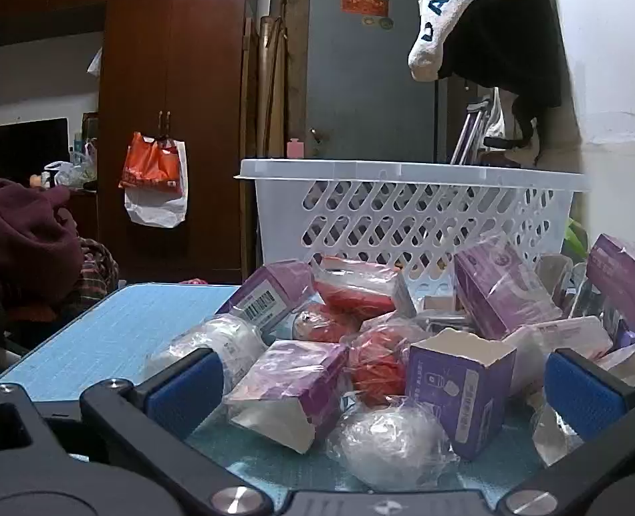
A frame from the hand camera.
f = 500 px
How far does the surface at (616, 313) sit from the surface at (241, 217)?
2.35 m

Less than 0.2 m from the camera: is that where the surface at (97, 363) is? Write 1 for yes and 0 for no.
0

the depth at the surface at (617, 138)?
1.08 m

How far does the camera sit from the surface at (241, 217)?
2.53 m

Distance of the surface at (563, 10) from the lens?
1.28 m

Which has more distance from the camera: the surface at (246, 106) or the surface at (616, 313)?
the surface at (246, 106)

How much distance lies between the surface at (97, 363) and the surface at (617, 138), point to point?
1.25 m

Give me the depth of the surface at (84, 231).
2.51 m

